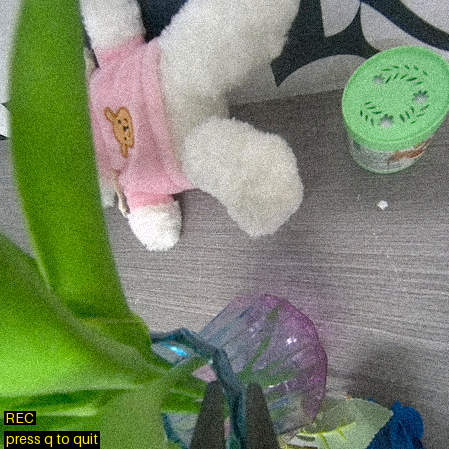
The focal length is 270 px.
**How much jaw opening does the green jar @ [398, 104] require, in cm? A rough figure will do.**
7 centimeters.

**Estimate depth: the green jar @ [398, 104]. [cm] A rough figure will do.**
18 centimeters.

